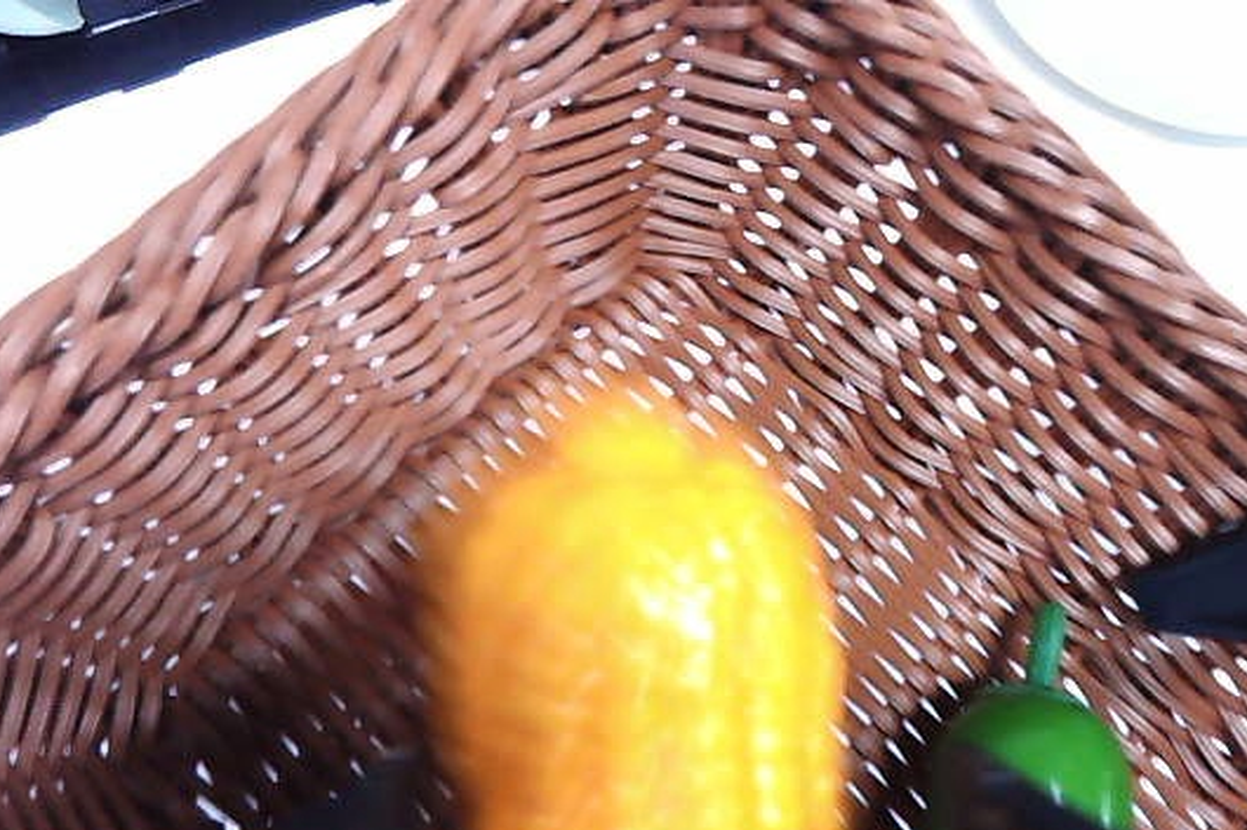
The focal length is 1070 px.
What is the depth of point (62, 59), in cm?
36.1
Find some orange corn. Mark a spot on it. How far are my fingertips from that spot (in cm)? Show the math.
Where the fingertips would meet: pixel (685, 781), depth: about 13.3 cm
Orange corn: pixel (629, 633), depth: about 15.6 cm
Ahead = object depth - fingertip depth = 15.6 - 13.3 = 2.3 cm
Right of the fingertips: about -0.8 cm
Down from the fingertips: about -1.7 cm
Total distance = sqrt(ahead^2 + right^2 + down^2) = sqrt(2.3^2 + (-0.8)^2 + (-1.7)^2) = 3.0 cm
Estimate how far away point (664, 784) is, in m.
0.155
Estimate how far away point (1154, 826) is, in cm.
24.8
